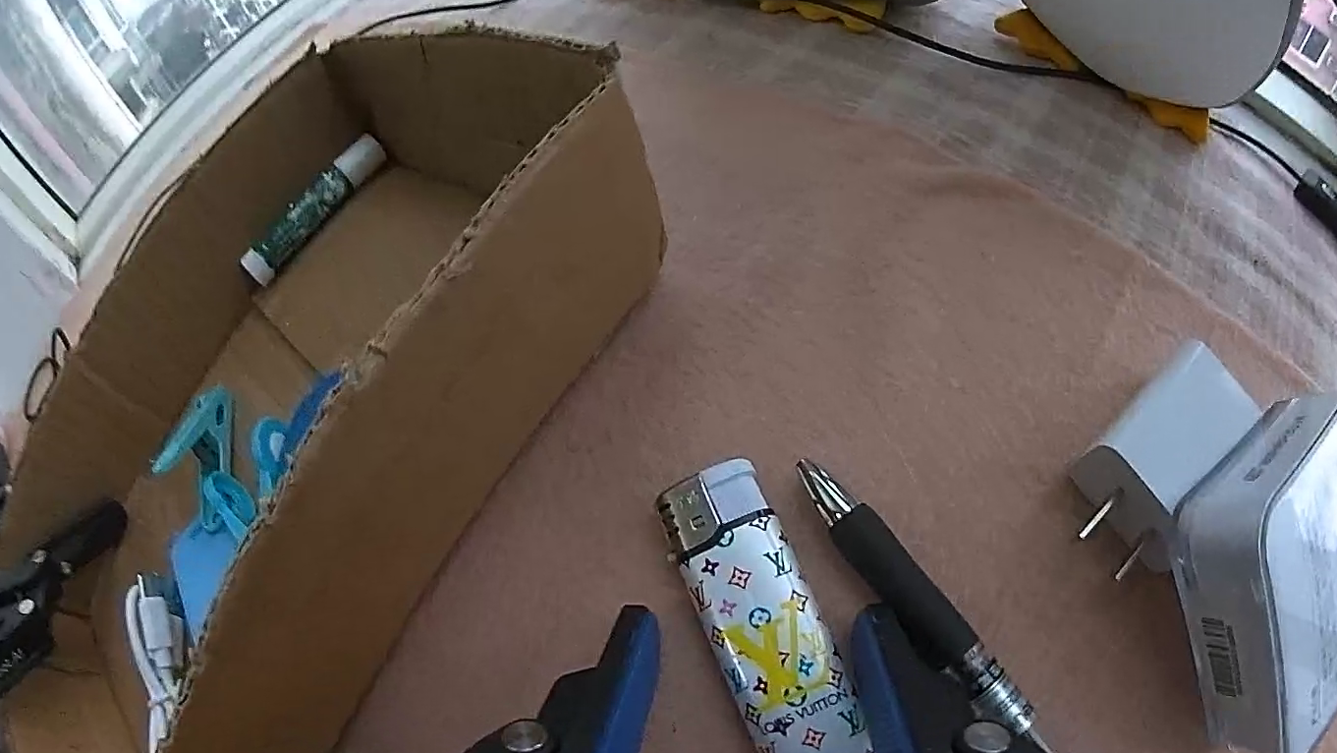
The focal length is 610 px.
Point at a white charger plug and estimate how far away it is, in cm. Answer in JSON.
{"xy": [1153, 431], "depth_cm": 11.4}
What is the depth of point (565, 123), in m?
0.093
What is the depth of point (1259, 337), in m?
0.146
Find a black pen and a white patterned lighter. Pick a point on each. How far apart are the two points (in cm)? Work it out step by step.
Black pen: at (898, 569), depth ≈ 12.1 cm
White patterned lighter: at (770, 648), depth ≈ 11.6 cm
Difference across the image ≈ 3.0 cm
Depth difference = 12.1 − 11.6 = 0.5 cm
Total distance = √(difference across the image² + depth difference²) = √(3.0² + 0.5²) = 3.0 cm
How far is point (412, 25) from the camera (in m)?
0.254
